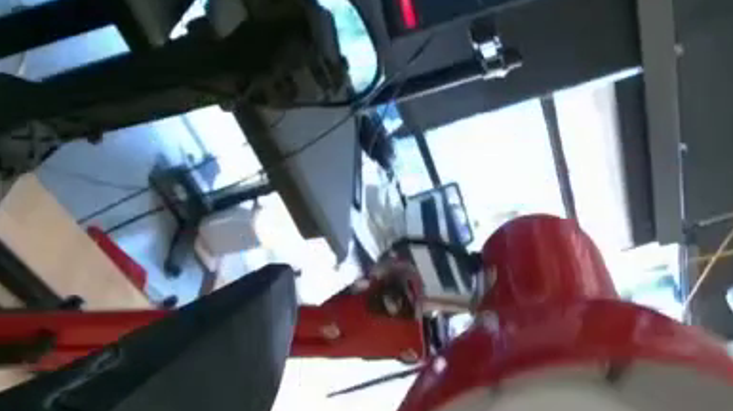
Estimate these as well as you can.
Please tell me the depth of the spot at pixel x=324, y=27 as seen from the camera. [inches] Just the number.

18.1

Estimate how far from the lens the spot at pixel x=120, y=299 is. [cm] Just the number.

84.5

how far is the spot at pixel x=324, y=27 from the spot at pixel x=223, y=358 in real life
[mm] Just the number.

402

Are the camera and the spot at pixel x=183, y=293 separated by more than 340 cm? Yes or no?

No

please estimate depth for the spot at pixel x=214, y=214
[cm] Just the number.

268.5

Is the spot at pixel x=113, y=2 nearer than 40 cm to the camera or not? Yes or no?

No

